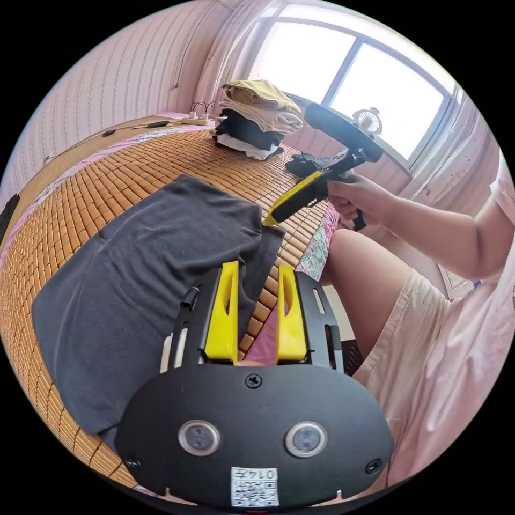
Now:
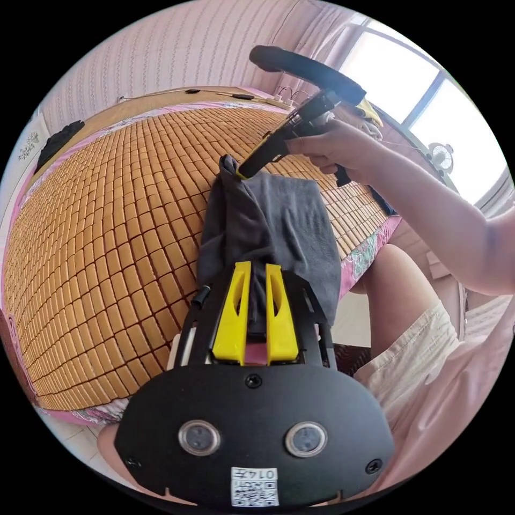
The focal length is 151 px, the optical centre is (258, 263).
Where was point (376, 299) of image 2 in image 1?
[344, 291]
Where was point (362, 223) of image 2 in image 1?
[304, 221]
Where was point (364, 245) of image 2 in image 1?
[312, 245]
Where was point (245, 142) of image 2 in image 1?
[158, 178]
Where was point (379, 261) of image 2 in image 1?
[334, 251]
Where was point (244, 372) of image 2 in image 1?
on the gripper
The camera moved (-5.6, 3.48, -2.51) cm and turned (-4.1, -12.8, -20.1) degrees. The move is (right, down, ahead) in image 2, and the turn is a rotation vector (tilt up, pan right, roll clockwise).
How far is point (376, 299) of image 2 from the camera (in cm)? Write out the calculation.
Same point in image 1: (344, 291)
Lens distortion: too large to triangulate
Depth by eye ≈ 28.5 cm
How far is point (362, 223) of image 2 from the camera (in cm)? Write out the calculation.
Same point in image 1: (304, 221)
Lens distortion: too large to triangulate
Depth by eye ≈ 32.6 cm
